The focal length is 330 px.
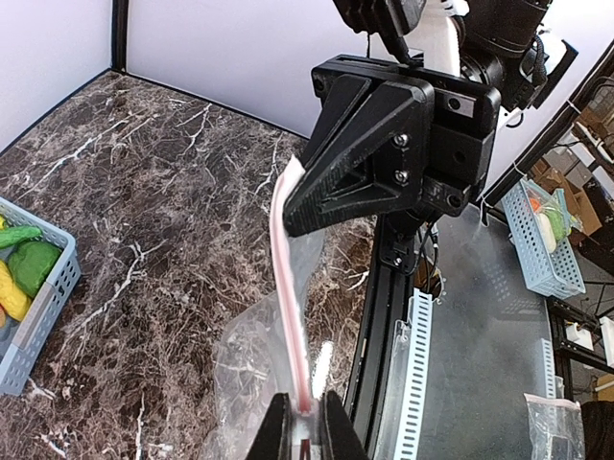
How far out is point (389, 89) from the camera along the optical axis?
0.13 metres

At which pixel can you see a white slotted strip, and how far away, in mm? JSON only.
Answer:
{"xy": [414, 364], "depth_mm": 452}

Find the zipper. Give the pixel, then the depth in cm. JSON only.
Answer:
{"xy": [286, 268], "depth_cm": 12.0}

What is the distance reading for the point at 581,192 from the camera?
2565mm

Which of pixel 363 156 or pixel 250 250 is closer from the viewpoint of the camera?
pixel 363 156

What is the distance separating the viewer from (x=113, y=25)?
0.60 meters

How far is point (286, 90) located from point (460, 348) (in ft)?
2.05

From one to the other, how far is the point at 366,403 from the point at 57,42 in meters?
0.85

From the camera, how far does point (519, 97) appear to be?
0.659 feet

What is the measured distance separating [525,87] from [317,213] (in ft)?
0.66

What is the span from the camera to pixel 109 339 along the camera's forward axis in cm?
34.7

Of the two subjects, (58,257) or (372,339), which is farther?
(372,339)

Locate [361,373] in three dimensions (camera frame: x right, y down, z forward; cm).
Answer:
(8.8, 19.8, 42.6)

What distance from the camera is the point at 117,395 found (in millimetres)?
312

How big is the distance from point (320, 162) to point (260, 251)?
37.1 cm

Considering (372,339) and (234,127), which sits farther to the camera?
(234,127)

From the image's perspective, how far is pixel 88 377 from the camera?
1.020 ft

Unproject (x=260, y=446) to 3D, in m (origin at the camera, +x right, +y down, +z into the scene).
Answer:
(-0.009, 0.049, 0.063)

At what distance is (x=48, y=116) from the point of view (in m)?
0.51
